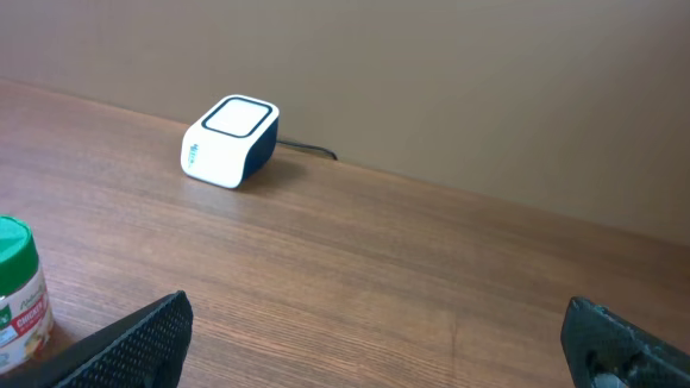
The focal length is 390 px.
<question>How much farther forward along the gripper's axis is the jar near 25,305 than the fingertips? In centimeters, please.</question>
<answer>11.1</answer>
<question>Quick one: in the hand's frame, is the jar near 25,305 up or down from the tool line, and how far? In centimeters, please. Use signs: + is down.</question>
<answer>10.5</answer>
